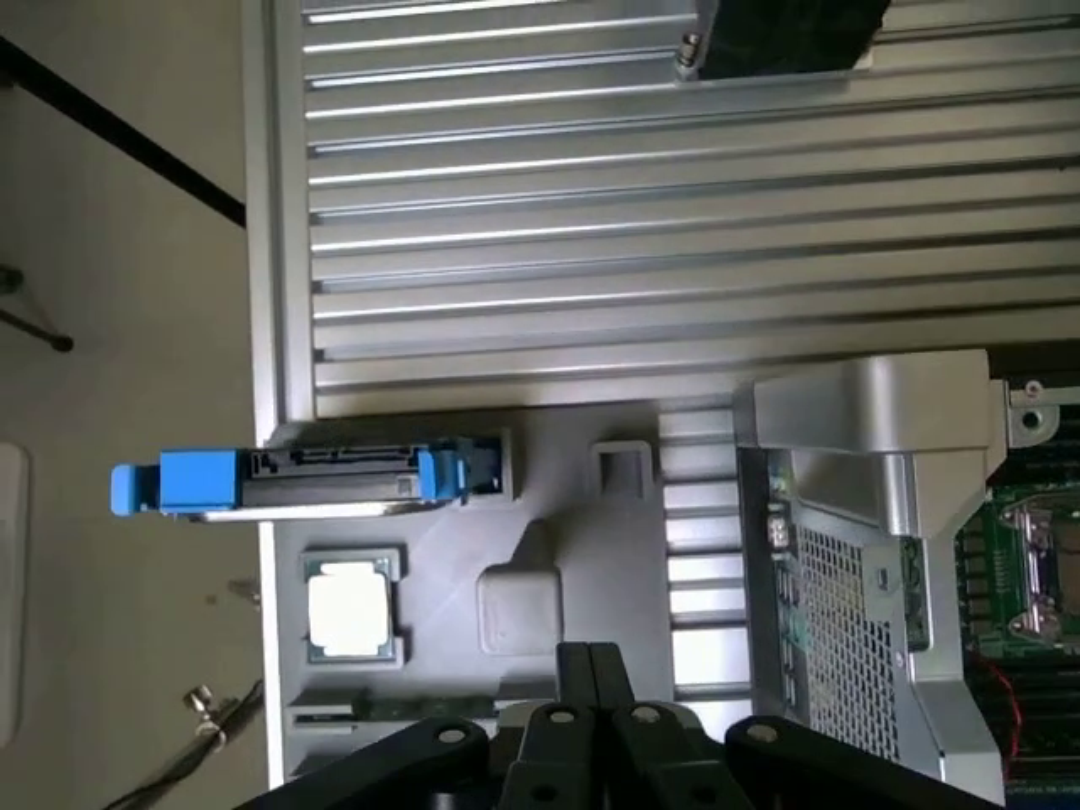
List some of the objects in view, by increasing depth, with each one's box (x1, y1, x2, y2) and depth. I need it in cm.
metal computer chassis: [736, 351, 1023, 803]; 23.2 cm
green circuit board: [957, 484, 1080, 658]; 33.6 cm

